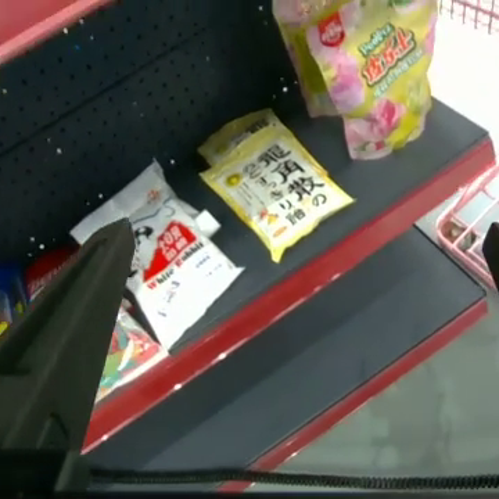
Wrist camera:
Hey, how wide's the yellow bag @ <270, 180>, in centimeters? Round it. 13
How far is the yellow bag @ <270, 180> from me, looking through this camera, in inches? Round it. 25
